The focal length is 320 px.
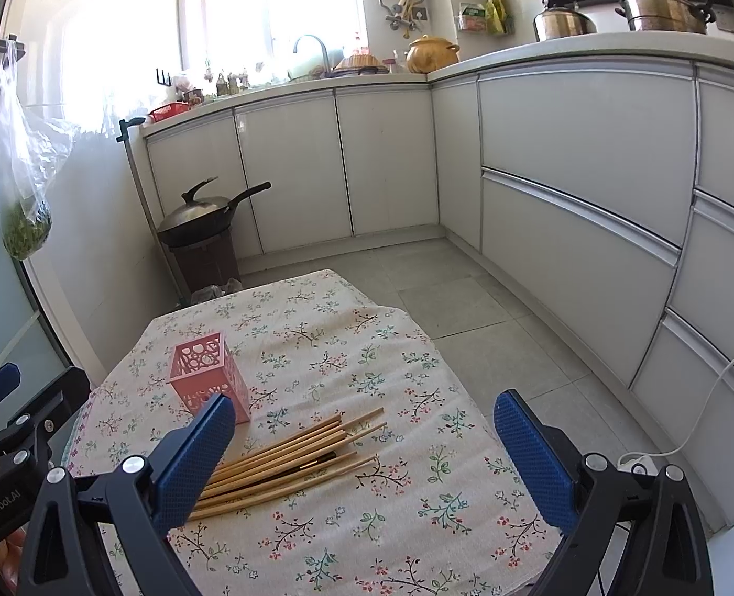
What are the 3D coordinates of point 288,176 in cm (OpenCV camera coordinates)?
(-31.7, -49.4, 121.9)

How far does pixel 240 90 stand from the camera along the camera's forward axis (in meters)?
1.449

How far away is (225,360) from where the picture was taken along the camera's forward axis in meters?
0.341

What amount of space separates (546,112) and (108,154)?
1277 millimetres

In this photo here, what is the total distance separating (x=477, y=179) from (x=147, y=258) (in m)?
1.220

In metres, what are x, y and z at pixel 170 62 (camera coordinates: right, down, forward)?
(-1.080, -1.317, 1.171)

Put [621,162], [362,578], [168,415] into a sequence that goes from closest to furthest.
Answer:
[362,578]
[168,415]
[621,162]

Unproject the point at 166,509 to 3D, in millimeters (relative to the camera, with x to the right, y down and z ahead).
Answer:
(-50, 52, 56)

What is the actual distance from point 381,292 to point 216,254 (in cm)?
60.9

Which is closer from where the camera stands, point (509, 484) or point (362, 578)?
point (362, 578)

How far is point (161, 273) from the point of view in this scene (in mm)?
1089

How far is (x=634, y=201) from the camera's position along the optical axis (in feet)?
1.392

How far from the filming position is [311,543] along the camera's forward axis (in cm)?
23.2

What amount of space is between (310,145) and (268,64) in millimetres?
822

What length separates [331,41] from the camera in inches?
54.48

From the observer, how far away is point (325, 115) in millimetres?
1124

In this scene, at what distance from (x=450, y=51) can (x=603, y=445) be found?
1420 millimetres

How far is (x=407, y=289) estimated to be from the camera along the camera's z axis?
114.5 centimetres

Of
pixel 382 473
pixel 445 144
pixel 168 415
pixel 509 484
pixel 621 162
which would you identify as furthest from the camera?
pixel 445 144

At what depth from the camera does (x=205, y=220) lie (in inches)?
37.44

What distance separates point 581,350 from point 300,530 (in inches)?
30.67

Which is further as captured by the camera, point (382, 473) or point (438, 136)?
point (438, 136)
